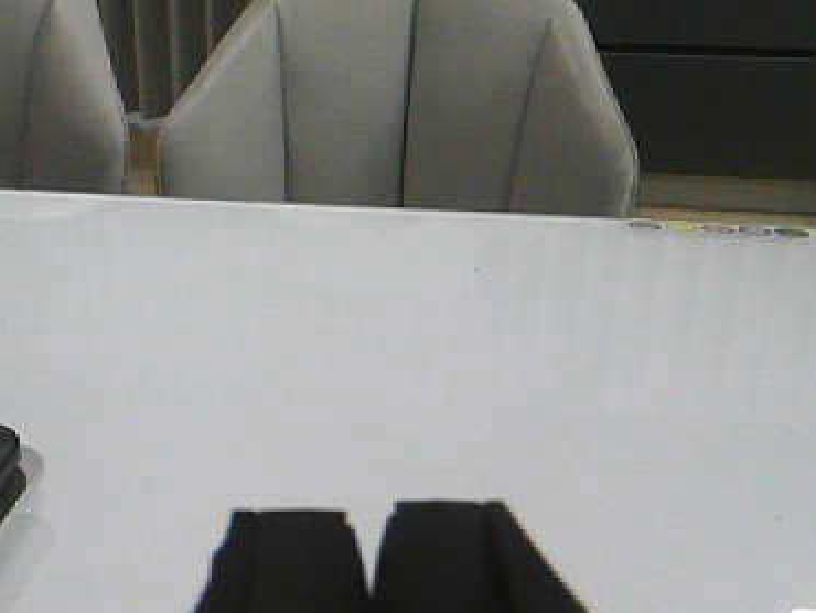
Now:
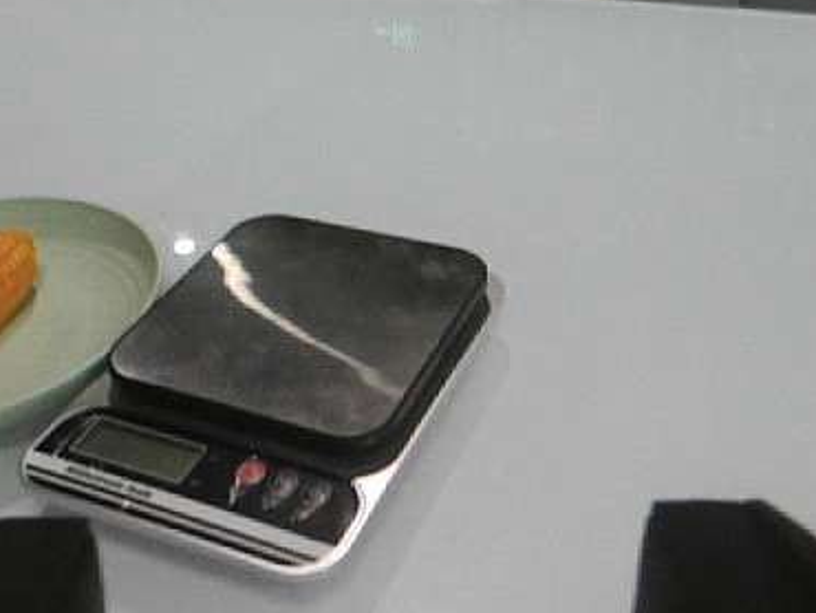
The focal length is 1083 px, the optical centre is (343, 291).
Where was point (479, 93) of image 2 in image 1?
[26, 284]
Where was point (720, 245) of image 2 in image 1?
[271, 403]
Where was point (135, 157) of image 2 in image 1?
out of view
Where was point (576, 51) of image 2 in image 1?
[128, 243]
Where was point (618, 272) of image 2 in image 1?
[172, 438]
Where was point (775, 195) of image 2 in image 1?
[319, 354]
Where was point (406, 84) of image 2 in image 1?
out of view
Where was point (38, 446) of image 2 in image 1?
out of view
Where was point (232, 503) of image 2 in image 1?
out of view
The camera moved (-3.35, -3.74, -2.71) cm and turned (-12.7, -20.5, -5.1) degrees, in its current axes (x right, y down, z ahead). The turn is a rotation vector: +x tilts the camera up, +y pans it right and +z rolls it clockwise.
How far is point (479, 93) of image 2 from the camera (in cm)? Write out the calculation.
Match in image 1: (26, 284)
Lens distortion: small
Without the rotation = (26, 284) rotated by (12.7, 20.5, 5.1) degrees = (433, 31)
Shift in y = 31 - 93 = -62 px
Pixels from centre = 31 - 291 = -260 px
Depth = (focal length * move down - pixels from centre * move ahead) / shift = (1083 * (-3.74) - (-260) * (-2.71)) / (-62) = (-4050.42 - 704.6) / (-62) = -4755.02 / (-62) = 76.7 cm
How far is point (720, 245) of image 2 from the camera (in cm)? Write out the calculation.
Match in image 1: (271, 403)
Lens distortion: small
Without the rotation = (271, 403) rotated by (12.7, 20.5, 5.1) degrees = (670, 170)
Shift in y = 170 - 245 = -75 px
Pixels from centre = 170 - 291 = -121 px
Depth = (focal length * move down - pixels from centre * move ahead) / shift = (1083 * (-3.74) - (-121) * (-2.71)) / (-75) = (-4050.42 - 327.91) / (-75) = -4378.33 / (-75) = 58.4 cm
